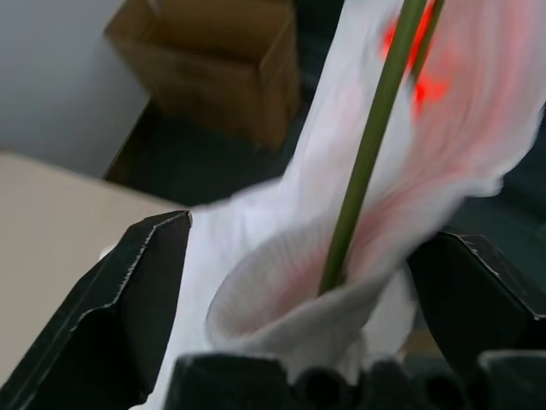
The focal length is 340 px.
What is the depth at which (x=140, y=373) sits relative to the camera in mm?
65

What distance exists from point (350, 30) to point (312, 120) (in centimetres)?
3.4

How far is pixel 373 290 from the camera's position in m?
0.077

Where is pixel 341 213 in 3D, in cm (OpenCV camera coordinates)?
(1.6, 0.2, 7.4)

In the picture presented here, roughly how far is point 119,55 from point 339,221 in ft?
3.407

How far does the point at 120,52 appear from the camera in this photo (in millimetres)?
923

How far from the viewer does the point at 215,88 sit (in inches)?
35.67

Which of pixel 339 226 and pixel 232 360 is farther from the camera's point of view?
pixel 339 226

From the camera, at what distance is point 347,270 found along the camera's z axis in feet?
0.256

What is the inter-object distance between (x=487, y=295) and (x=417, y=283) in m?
0.018

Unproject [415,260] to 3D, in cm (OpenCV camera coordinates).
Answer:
(3.6, 1.4, 8.2)

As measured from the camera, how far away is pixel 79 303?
0.194 feet

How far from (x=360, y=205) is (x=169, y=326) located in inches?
2.08

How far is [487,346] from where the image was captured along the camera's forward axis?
0.067 m

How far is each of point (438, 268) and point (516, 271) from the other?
0.016 m

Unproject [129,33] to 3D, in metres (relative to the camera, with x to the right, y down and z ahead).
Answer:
(-0.386, -0.473, 0.922)

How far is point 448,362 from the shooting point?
0.076 m

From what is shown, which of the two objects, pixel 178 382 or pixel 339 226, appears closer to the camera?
pixel 178 382

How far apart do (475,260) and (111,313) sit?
7.2 cm

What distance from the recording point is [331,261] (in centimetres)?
7.8
